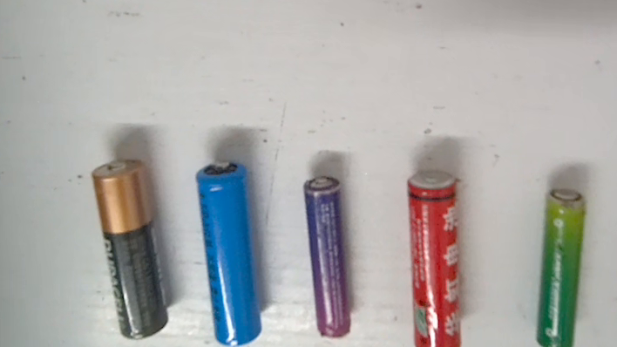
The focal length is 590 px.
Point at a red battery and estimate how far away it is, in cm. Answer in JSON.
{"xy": [433, 216], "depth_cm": 15.5}
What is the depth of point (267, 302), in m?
0.180
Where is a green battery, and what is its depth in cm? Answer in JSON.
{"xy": [561, 241], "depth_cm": 15.7}
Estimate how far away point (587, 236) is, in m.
0.165
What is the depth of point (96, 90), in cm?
16.8
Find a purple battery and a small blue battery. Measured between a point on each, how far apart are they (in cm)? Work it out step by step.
Purple battery: pixel (323, 191), depth ≈ 16.0 cm
Small blue battery: pixel (224, 198), depth ≈ 15.9 cm
Difference across the image ≈ 2.7 cm
Depth difference = 16.0 - 15.9 = 0.1 cm
Distance = √(difference across the image² + depth difference²) = √(2.7² + 0.1²) = 2.7 cm
